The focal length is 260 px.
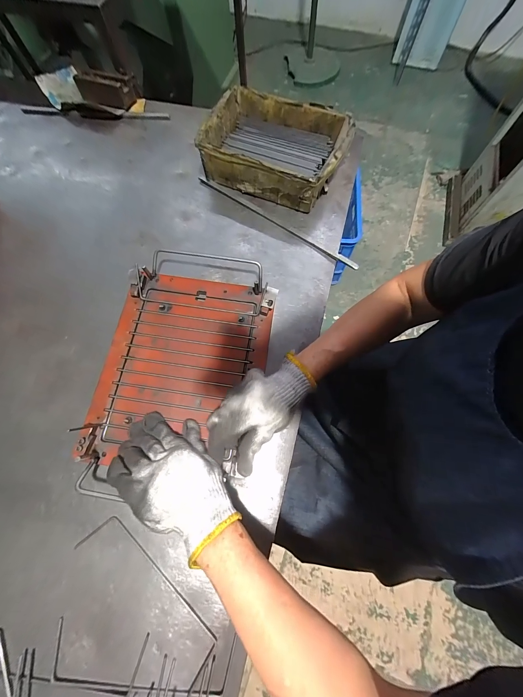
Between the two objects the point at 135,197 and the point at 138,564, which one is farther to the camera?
the point at 135,197

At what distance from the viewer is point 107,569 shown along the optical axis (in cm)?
33.0

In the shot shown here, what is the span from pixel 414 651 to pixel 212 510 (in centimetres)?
111.1

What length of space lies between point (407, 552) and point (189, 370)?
41.6cm

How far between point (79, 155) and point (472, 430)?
2.689 ft

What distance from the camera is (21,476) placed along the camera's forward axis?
1.190 ft

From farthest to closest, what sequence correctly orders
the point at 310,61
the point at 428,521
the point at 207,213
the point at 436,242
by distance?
1. the point at 310,61
2. the point at 436,242
3. the point at 207,213
4. the point at 428,521

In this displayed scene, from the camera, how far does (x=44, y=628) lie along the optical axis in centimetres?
31.4

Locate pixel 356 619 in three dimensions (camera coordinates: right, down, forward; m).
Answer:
(0.315, 0.897, 0.870)

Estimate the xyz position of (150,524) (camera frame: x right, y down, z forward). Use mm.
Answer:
(-116, 185, 276)

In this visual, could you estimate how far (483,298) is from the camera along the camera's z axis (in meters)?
0.244

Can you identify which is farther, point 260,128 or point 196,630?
point 260,128

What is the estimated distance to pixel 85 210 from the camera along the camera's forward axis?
50.9cm

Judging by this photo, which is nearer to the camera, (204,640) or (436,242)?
(204,640)

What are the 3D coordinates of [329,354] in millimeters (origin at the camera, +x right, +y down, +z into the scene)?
(86, 8, 333)

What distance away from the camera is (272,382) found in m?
0.324

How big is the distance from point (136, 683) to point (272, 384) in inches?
14.73

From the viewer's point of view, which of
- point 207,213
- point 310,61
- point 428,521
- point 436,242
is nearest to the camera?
point 428,521

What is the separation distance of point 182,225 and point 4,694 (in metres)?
0.668

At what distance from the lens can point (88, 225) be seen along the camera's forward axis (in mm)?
506

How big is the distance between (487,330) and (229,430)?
10.56 inches

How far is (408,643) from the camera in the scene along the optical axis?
84.7cm

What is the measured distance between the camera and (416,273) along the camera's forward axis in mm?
327
